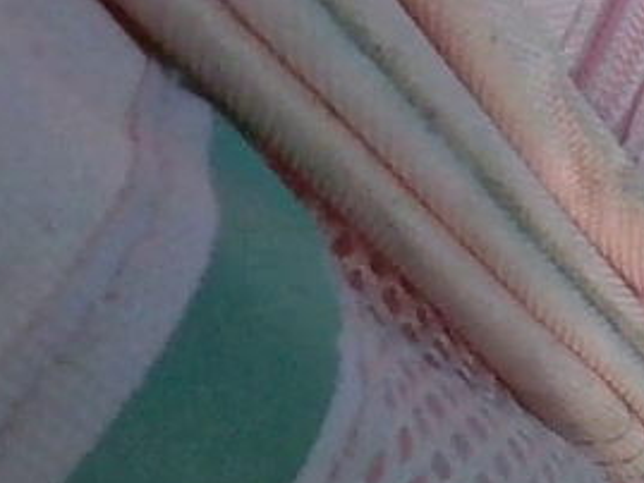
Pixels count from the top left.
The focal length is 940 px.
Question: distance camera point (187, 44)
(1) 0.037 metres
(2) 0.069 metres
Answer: 2

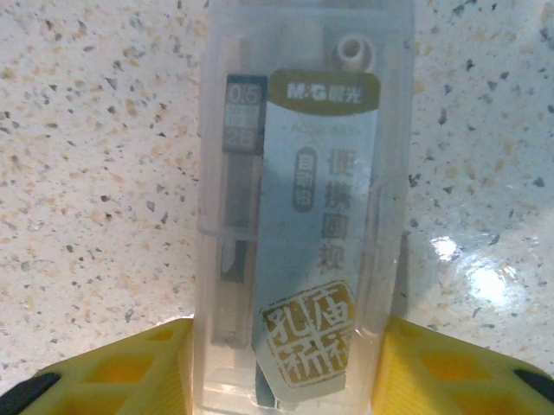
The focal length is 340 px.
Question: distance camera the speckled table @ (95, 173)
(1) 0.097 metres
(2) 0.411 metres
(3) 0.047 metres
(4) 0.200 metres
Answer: 1

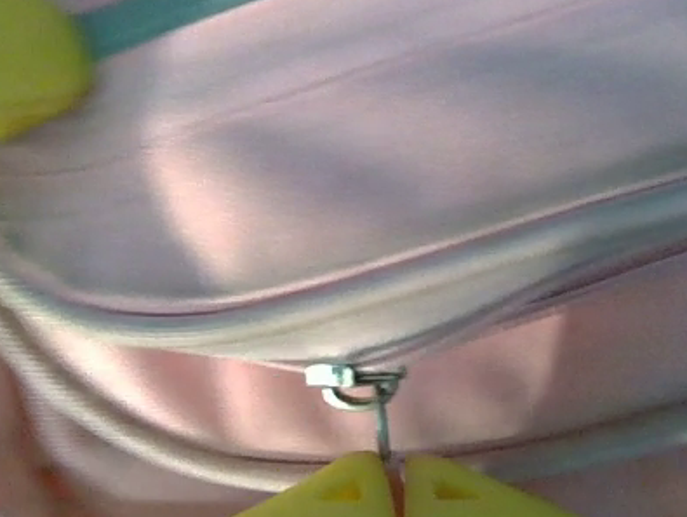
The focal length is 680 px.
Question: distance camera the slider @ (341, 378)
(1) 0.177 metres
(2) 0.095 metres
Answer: 2

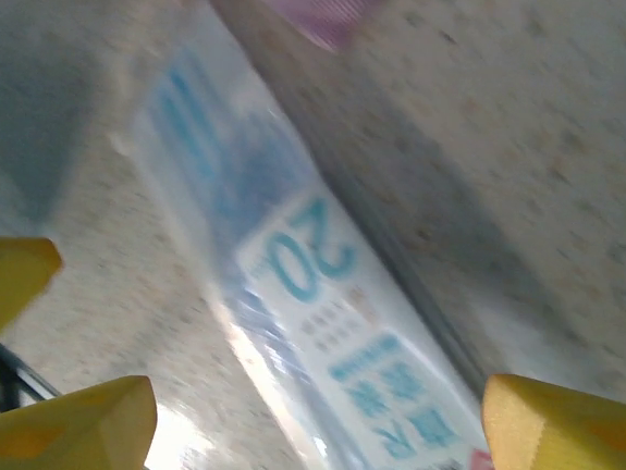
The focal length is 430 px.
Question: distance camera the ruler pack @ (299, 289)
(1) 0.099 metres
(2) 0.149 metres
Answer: 2

